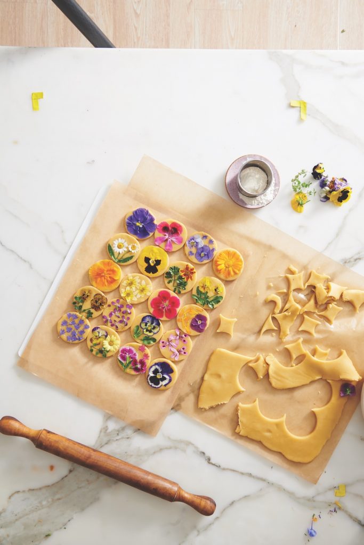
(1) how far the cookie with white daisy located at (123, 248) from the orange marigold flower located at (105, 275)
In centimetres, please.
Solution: 5.7 centimetres.
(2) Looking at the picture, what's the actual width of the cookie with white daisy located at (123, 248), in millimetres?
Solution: 58 millimetres.
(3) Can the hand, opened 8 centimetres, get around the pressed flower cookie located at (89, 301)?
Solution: Yes.
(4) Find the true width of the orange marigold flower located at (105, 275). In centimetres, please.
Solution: 5.4 centimetres.
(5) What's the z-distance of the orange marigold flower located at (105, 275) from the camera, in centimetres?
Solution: 122.2 centimetres.
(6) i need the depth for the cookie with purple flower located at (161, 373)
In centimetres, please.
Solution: 121.8 centimetres.
